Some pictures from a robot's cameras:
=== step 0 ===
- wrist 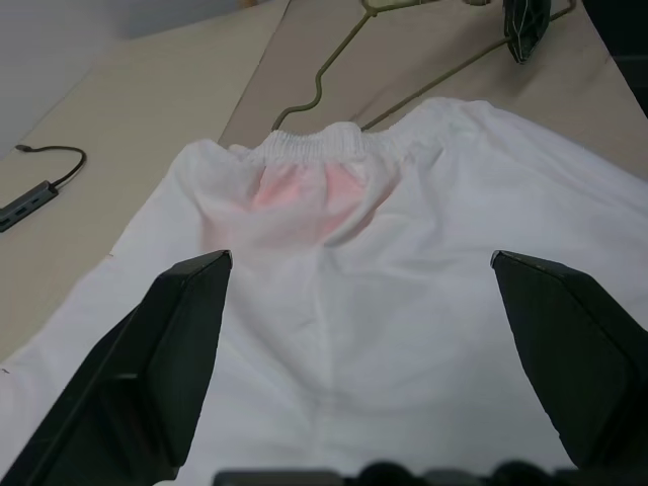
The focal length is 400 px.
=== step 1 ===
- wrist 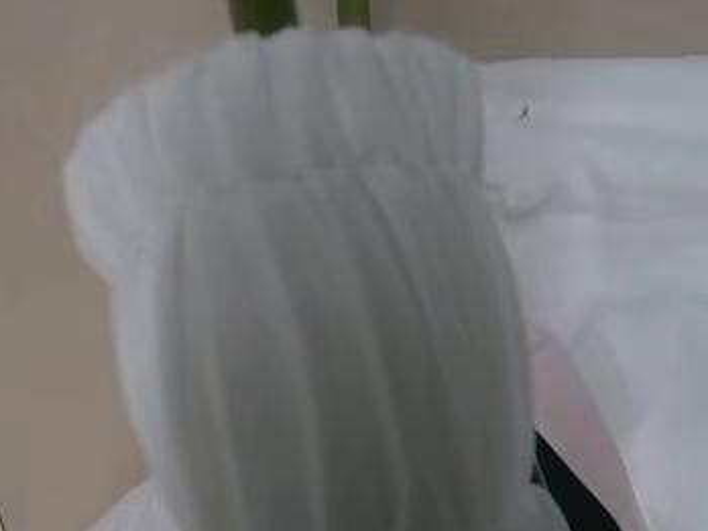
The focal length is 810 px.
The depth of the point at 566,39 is 258 mm.
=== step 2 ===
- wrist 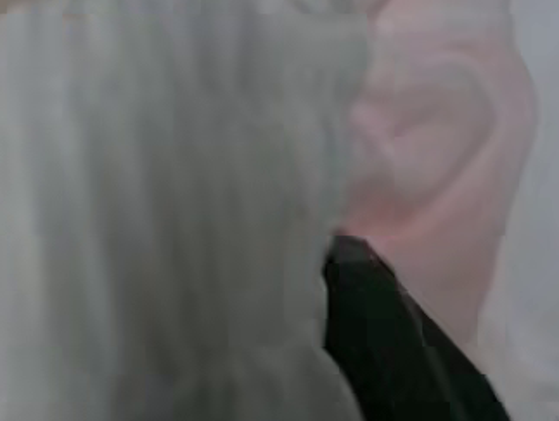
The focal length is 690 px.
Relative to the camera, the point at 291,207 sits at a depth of 74 mm.
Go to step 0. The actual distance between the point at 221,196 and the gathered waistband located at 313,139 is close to 98 mm.
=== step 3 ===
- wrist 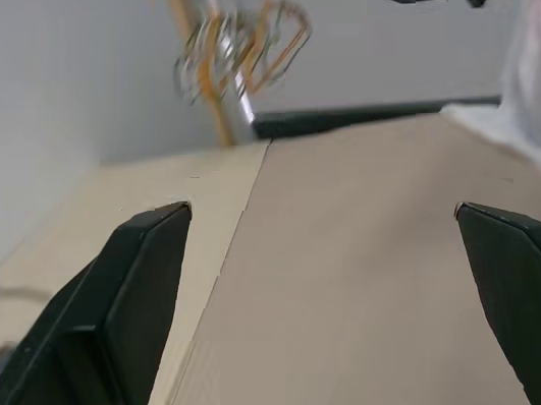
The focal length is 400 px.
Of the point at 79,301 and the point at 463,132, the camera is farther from the point at 463,132.
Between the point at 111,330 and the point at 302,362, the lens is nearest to the point at 111,330.
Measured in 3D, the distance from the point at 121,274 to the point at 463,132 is 646 mm.
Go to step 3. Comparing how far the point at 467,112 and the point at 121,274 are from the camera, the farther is the point at 467,112.
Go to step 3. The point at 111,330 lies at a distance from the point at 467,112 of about 715 mm.
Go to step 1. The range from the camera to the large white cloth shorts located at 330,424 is 72 mm.
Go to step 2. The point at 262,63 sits 73 mm from the camera.
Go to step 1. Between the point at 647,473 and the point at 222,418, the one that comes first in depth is the point at 222,418.
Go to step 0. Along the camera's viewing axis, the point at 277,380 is 239 mm out.
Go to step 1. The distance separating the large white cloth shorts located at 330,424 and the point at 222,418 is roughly 10 mm.
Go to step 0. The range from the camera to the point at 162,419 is 65 mm.
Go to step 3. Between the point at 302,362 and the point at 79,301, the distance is 310 mm.
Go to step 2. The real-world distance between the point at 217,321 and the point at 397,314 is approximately 21 mm.
